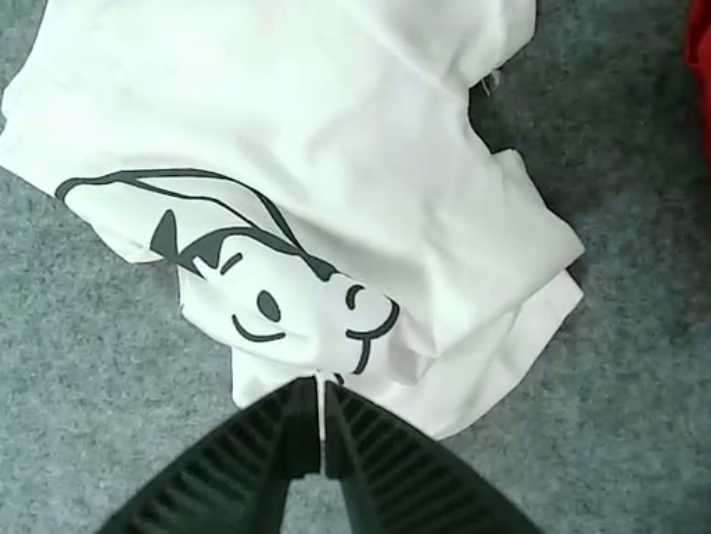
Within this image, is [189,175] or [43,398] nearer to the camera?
[189,175]

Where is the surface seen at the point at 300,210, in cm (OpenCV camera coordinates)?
(-1.8, -1.9, 20.6)

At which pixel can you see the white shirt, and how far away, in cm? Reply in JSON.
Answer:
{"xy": [313, 176], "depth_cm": 20.7}

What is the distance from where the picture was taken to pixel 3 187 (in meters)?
0.276

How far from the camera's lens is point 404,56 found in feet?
0.670

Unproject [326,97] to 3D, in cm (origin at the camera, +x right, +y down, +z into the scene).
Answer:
(-1.0, -5.5, 20.7)

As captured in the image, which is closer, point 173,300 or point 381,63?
point 381,63

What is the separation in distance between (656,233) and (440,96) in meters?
0.092

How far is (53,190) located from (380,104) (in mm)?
111

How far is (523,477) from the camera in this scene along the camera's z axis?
0.782ft

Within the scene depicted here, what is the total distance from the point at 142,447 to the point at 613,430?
0.638 ft

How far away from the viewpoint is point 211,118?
0.686ft

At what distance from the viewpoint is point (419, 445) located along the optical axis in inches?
4.26

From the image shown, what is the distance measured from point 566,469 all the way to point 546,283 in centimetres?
7.9

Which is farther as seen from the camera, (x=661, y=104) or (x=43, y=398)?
(x=43, y=398)

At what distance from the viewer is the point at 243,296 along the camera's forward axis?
18.7 cm

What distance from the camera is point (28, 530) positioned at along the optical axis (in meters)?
0.288

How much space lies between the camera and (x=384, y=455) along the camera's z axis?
10.6 centimetres
